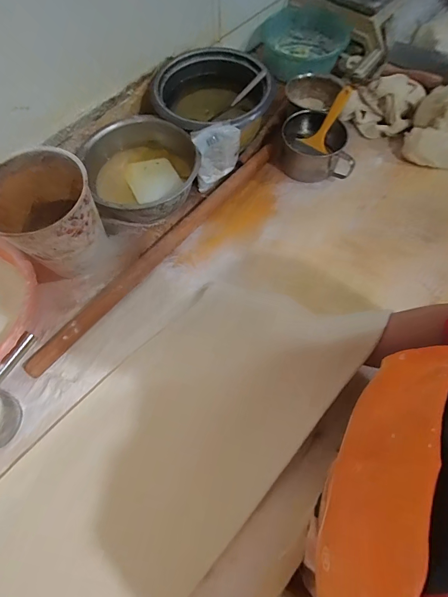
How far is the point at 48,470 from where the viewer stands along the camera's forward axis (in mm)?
517

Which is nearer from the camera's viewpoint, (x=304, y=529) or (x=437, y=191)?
(x=304, y=529)

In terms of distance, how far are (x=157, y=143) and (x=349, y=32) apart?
48.0 cm

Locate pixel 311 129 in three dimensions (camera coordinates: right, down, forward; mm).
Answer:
(195, -377, 756)

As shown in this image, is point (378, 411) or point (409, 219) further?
point (409, 219)

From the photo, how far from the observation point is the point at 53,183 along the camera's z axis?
0.617m

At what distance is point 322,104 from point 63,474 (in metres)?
0.860

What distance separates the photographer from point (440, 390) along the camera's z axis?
0.262m

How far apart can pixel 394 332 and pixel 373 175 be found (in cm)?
42.7

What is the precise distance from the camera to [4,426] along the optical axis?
51.0cm

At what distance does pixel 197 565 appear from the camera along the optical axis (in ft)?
1.548

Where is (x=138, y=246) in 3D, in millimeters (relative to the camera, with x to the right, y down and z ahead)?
(-176, -108, 696)

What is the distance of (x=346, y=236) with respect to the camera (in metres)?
0.659

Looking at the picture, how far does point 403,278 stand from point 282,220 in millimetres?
256

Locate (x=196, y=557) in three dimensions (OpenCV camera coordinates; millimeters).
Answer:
(-39, 365, 477)

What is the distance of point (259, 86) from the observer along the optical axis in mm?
670

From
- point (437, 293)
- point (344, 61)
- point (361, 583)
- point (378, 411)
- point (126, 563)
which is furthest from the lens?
point (344, 61)

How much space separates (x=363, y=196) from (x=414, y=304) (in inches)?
9.68

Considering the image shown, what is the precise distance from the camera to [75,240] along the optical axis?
0.553 metres

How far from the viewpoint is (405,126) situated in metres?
0.711

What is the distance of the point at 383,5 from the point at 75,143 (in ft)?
2.636

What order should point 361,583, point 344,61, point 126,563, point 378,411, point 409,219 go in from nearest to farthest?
point 361,583
point 378,411
point 126,563
point 409,219
point 344,61
